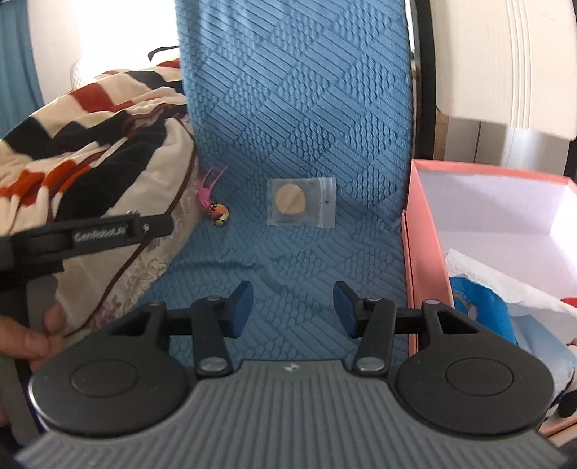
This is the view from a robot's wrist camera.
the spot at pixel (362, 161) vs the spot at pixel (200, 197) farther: The spot at pixel (200, 197)
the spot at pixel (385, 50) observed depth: 27.4 cm
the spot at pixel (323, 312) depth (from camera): 29.9 cm
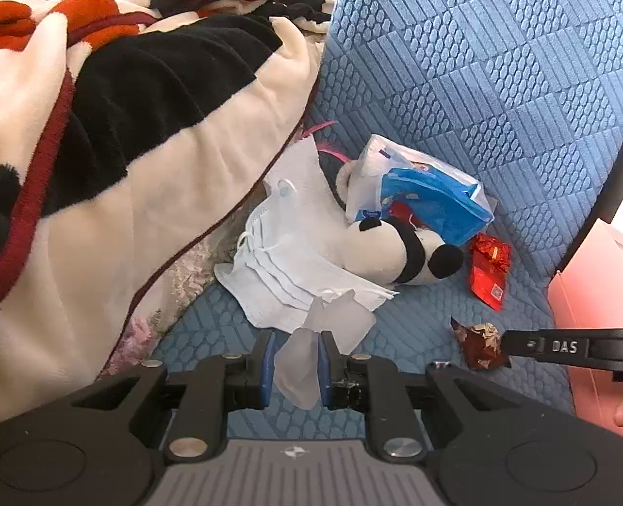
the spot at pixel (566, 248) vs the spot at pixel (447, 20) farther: The spot at pixel (566, 248)
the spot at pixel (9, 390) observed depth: 8.2 cm
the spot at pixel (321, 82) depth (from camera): 34.6 cm
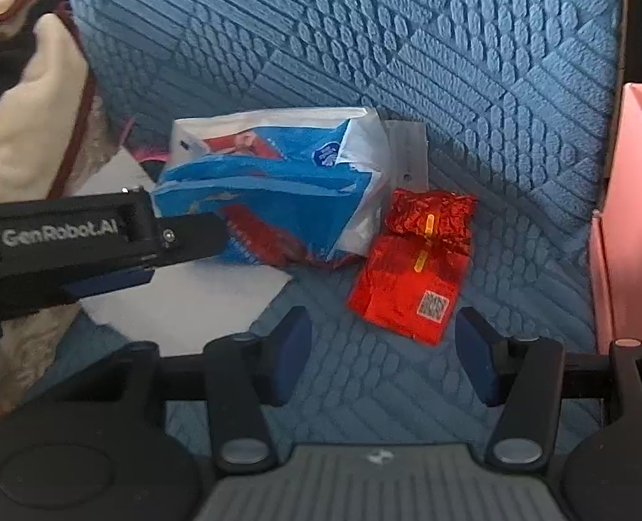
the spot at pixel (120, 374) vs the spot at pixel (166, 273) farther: The spot at pixel (166, 273)
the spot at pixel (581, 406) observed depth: 17.2 cm
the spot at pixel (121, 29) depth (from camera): 28.8 cm
